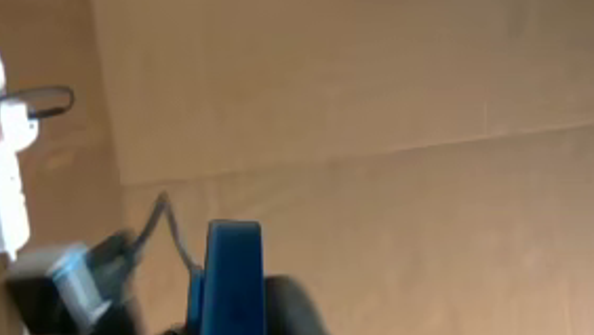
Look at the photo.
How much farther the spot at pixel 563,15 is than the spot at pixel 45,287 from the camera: 0.651 m.
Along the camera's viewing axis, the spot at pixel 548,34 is 0.982 m out.
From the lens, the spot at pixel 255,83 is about 1.039 m away.
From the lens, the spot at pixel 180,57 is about 1.048 m away.
